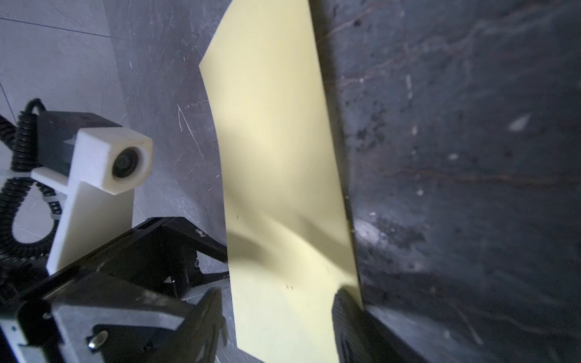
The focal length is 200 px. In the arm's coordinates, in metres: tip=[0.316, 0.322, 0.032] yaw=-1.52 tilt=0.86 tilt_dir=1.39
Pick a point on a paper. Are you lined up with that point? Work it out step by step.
Paper: at (291, 260)
Where the gripper would land, going straight down: (305, 276)
Error right in the image ≈ -0.010 m
Error up in the image ≈ 0.005 m
Image right, in the arm's axes = (cos(yaw), sin(yaw)) = (cos(-1.52), sin(-1.52)) = (0.051, -0.999)
Image up, in the arm's axes = (-sin(yaw), cos(yaw)) = (0.999, 0.051)
Move = error right · image right + error up · image up = -0.010 · (0.051, -0.999) + 0.005 · (0.999, 0.051) = (0.004, 0.010) m
Goal = tip + move = (0.316, 0.322) + (0.004, 0.010) = (0.320, 0.332) m
Length of the move = √(0.004² + 0.010²) = 0.011 m
Lined up (within 0.02 m)? 0.011 < 0.02, so yes
